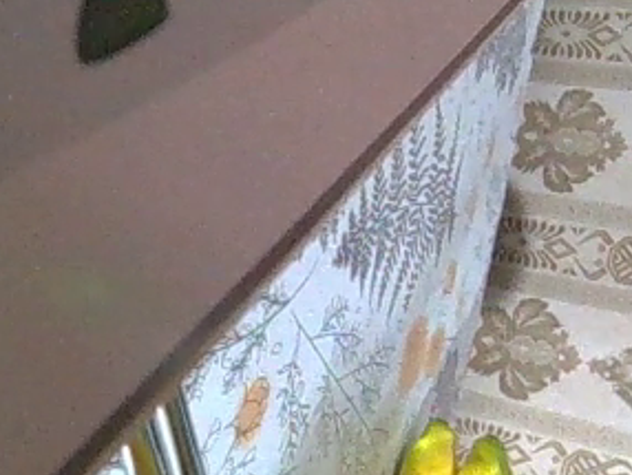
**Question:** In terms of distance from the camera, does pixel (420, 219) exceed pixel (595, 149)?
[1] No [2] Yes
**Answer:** [1] No

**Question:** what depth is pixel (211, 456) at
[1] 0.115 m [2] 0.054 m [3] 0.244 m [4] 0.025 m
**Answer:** [3] 0.244 m

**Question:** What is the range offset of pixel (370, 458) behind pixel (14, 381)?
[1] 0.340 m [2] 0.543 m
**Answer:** [1] 0.340 m

